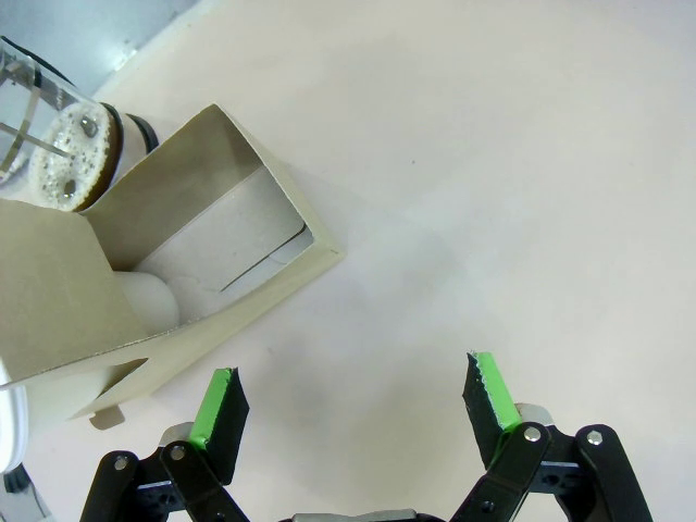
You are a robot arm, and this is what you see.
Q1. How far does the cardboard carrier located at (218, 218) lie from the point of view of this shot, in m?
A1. 0.260

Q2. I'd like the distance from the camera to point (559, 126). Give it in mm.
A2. 229

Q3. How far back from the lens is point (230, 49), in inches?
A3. 10.6

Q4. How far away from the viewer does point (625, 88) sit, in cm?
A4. 22.2

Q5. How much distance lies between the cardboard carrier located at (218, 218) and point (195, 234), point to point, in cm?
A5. 2.1

